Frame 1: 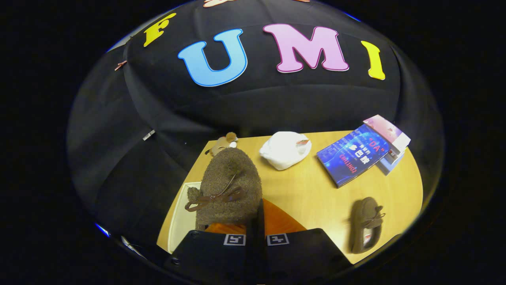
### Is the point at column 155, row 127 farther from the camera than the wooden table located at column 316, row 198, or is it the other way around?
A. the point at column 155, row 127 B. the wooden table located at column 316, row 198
A. the point at column 155, row 127

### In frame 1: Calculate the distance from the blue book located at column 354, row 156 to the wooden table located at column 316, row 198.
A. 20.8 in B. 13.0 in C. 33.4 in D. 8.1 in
D. 8.1 in

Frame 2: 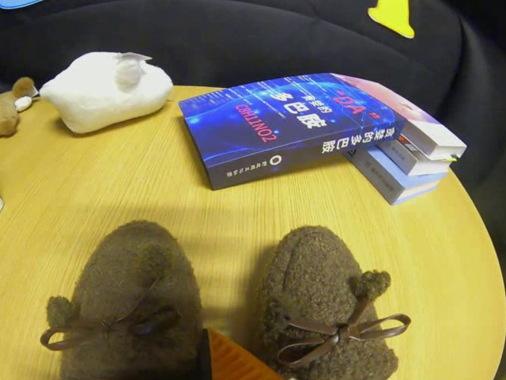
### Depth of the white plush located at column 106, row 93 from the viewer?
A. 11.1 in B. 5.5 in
A. 11.1 in

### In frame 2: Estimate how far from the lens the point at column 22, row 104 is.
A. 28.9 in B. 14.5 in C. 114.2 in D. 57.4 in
B. 14.5 in

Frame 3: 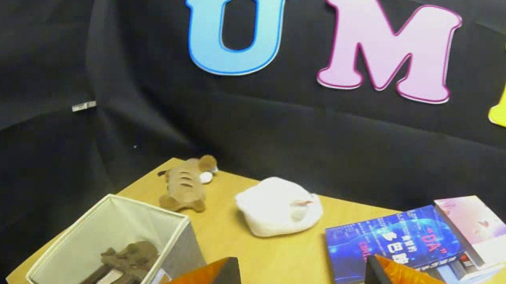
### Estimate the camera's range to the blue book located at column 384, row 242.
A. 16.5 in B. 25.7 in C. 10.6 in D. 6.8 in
A. 16.5 in

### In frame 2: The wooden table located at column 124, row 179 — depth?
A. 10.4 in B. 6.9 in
A. 10.4 in

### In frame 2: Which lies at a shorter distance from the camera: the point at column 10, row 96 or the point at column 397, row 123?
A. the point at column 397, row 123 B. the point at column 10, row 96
A. the point at column 397, row 123

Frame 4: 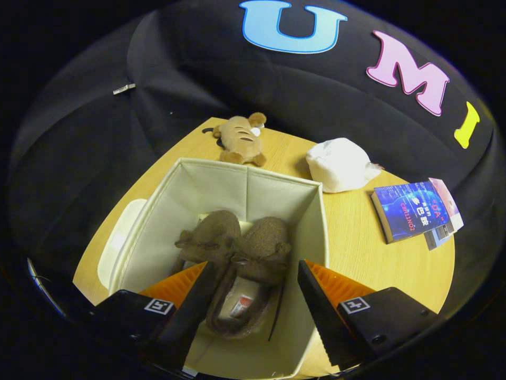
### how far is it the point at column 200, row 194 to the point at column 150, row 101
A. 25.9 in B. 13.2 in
A. 25.9 in

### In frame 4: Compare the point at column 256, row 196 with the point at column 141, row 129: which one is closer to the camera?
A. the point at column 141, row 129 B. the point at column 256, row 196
B. the point at column 256, row 196

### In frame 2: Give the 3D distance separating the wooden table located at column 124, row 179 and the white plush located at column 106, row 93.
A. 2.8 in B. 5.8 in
B. 5.8 in

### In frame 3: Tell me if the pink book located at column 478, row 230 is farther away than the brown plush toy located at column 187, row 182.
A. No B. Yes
A. No

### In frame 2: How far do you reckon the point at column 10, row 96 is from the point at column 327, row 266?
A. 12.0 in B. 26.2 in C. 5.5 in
B. 26.2 in

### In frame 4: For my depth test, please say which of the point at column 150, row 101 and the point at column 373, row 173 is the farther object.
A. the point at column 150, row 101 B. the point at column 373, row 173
A. the point at column 150, row 101

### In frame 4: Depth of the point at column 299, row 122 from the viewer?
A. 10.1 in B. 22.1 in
B. 22.1 in

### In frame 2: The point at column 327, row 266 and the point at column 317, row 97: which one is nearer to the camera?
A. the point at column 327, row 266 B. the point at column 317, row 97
A. the point at column 327, row 266

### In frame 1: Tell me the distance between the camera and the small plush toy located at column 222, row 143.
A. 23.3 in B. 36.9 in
A. 23.3 in

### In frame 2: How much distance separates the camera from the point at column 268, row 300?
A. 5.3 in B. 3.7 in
A. 5.3 in

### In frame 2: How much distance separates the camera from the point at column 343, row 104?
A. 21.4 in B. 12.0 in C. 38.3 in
B. 12.0 in

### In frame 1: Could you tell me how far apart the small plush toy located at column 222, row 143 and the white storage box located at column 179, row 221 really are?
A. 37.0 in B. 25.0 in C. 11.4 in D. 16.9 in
D. 16.9 in

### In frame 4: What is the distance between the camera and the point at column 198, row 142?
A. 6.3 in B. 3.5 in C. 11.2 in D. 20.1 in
D. 20.1 in

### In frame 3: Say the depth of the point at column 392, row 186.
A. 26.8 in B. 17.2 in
A. 26.8 in

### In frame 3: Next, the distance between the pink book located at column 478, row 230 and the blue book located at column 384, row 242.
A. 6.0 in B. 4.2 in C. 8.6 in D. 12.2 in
C. 8.6 in

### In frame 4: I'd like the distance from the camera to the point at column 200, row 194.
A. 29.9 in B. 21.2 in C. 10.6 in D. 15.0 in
C. 10.6 in

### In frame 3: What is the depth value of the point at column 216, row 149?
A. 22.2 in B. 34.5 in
B. 34.5 in

